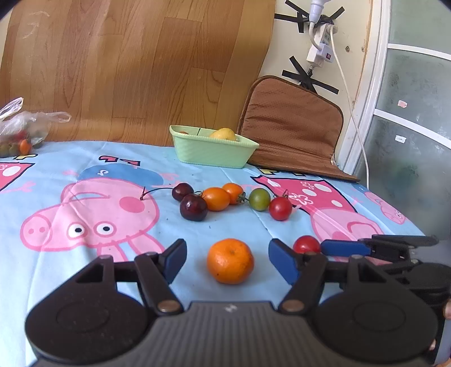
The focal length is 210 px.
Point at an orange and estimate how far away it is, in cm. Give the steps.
Position in the image: (229, 258)
Edges: (206, 261), (254, 261)
Size in the image = 254 - 206 = 48 px
True size ~ 3.6 cm
Depth = focal length * true size / size in the image = 210 * 3.6 / 48 = 15.8 cm
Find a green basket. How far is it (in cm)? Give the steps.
Position in the image: (194, 148)
Edges: (173, 142), (252, 153)
Size in the image = sqrt((252 - 173)**2 + (153 - 142)**2) = 80 px
True size ~ 15.0 cm
Depth = focal length * true size / size in the image = 210 * 15.0 / 80 = 39.4 cm
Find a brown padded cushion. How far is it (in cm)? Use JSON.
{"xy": [296, 126], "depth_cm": 58.0}
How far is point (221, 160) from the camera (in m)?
0.389
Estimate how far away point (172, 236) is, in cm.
19.2
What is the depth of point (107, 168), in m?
0.284
